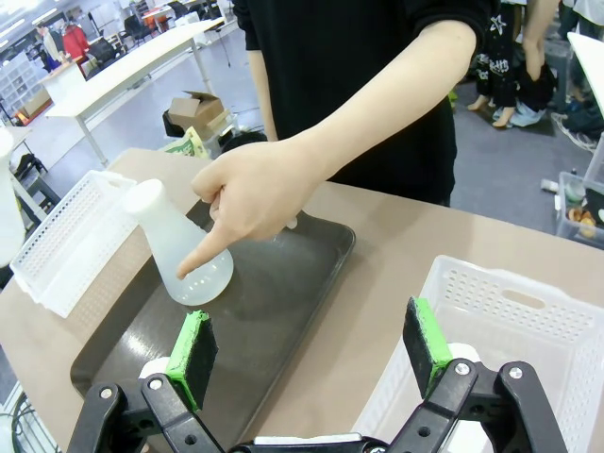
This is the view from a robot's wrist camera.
Please identify which of the spot at pixel <519, 285> and the spot at pixel <145, 159> is nearest the camera. spot at pixel <519, 285>
does the spot at pixel <228, 395> sit further than 300 mm away from the lens
Return a boolean. true
What's the range from the camera to the spot at pixel <136, 85> (millimetres)? 4082
What's the distance from my viewpoint to the spot at pixel <257, 137> (millimetres)? 2305
Say the depth of the spot at pixel <298, 157>. Use millimetres. 278
